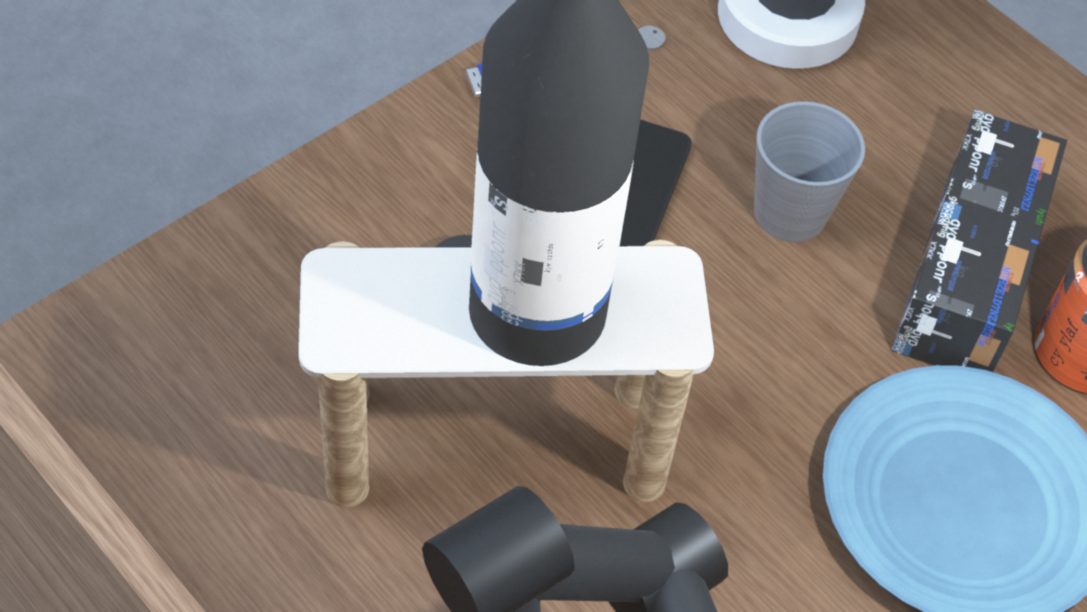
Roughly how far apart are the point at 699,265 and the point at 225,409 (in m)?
0.36

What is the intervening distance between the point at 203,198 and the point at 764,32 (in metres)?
1.16

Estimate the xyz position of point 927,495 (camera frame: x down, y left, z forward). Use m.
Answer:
(0.133, -0.271, 1.242)

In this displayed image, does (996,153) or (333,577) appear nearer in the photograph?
(333,577)

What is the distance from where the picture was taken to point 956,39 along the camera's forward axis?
1506 millimetres

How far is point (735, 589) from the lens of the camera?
3.920 ft

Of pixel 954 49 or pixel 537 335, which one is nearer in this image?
pixel 537 335

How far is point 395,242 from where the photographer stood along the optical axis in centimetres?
134.3

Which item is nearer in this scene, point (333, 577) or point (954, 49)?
point (333, 577)

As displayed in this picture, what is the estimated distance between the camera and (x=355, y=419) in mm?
1121

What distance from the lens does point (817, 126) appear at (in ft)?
4.43

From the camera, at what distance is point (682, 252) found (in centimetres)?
115.0

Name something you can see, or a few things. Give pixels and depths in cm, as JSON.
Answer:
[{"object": "plate", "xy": [962, 492], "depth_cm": 124.6}]

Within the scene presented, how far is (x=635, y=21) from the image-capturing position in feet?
4.90

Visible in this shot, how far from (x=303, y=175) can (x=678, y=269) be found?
36.7 cm

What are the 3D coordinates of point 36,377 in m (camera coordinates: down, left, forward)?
(0.051, 0.360, 1.254)

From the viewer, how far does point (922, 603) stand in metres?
1.18

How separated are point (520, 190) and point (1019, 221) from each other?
1.650 feet
